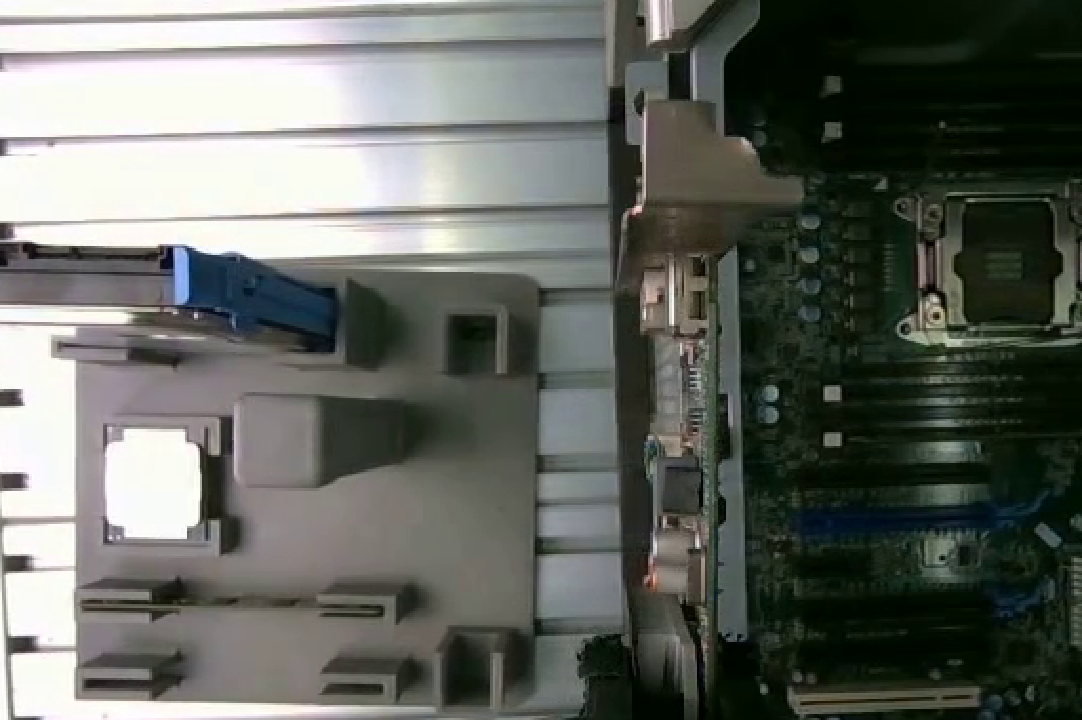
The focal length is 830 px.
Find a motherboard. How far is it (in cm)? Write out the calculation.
Position in the image: (1019, 316)
Edges: (1012, 76), (1027, 718)
Size in the image = sqrt((1027 - 1012)^2 + (718 - 76)^2) = 642 px
Physical size: about 29.8 cm
Depth = focal length * physical size / size in the image = 830 * 29.8 / 642 = 38.5 cm
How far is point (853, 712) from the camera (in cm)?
37.8
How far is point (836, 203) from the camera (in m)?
0.38
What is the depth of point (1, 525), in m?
0.40
